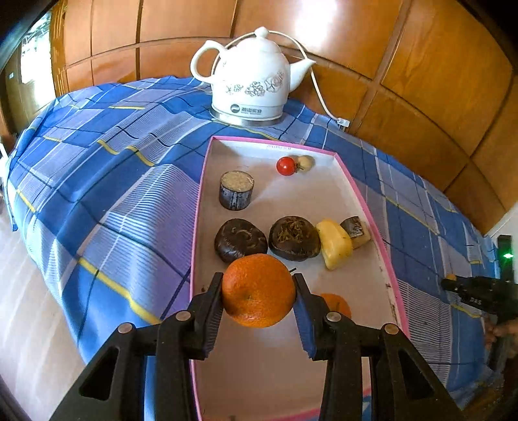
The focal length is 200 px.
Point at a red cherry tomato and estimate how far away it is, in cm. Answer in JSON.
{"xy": [287, 167], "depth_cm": 24.2}
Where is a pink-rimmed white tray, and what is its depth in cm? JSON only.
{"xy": [258, 374], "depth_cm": 12.1}
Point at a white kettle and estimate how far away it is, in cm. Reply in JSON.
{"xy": [252, 81], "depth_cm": 26.5}
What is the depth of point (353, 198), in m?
0.235
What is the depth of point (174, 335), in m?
0.063
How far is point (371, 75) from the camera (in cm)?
31.4
